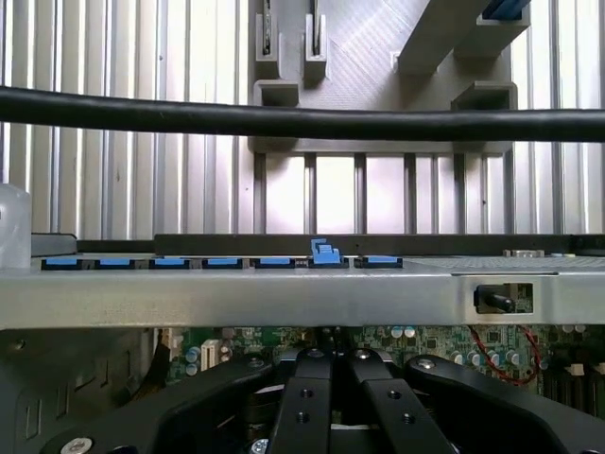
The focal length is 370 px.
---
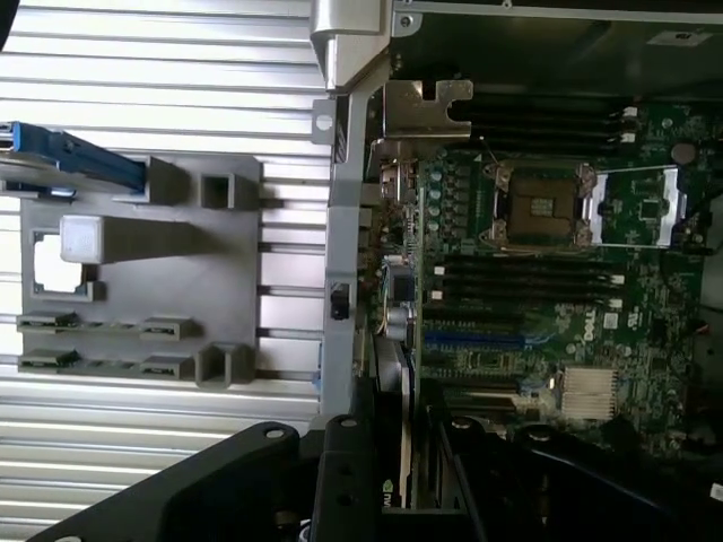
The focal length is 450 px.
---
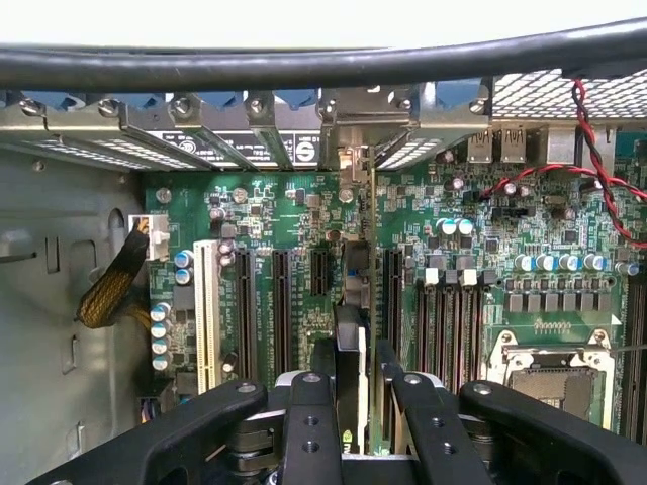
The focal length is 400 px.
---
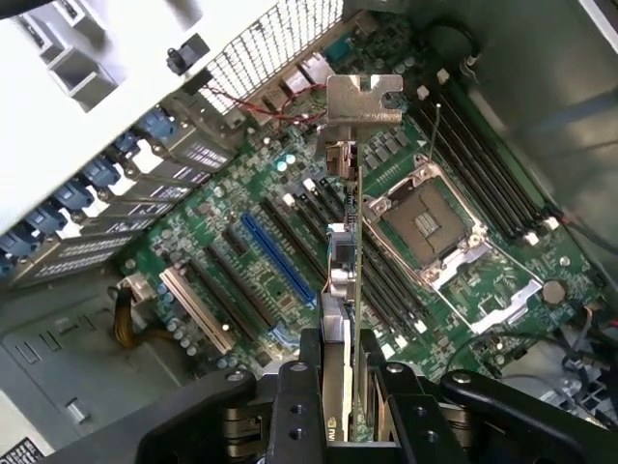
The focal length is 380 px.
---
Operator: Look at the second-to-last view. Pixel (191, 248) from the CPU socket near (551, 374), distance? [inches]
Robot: 8.6 inches.
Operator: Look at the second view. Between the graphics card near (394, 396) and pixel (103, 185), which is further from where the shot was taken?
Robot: Pixel (103, 185).
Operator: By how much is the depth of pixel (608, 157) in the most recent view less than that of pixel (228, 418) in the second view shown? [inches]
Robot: 7.6 inches.
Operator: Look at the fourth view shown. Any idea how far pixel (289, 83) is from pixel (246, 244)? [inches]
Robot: 5.3 inches.
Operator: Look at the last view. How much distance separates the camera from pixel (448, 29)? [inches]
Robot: 10.8 inches.
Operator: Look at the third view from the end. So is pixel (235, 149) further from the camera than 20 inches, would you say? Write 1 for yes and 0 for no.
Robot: 0
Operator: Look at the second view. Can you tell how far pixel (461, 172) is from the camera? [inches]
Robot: 14.5 inches.
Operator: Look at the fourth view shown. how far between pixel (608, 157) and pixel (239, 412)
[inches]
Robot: 10.0 inches.
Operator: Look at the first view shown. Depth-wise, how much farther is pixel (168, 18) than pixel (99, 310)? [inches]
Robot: 6.9 inches.
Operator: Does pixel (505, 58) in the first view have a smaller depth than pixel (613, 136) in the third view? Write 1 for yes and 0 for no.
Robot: 0
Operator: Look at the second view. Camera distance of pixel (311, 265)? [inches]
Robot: 16.0 inches.
